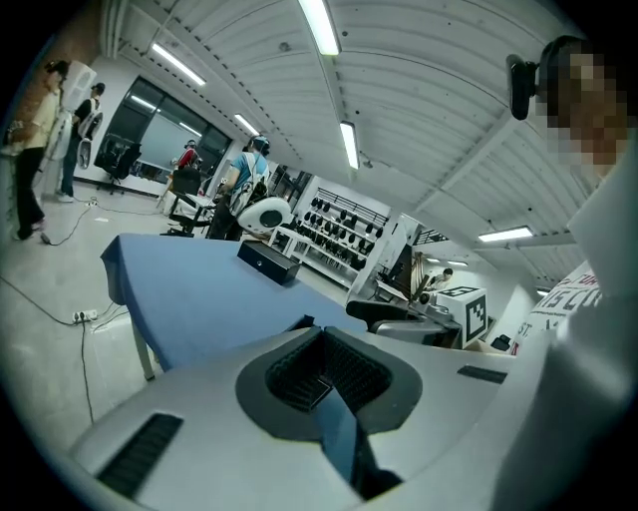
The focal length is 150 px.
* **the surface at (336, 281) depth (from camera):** 3.9 m
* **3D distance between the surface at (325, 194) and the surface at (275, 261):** 4.0 m
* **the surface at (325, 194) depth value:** 4.1 m
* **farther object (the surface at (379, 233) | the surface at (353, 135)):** the surface at (379, 233)
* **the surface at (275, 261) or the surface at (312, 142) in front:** the surface at (275, 261)
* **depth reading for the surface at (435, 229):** 3.3 m
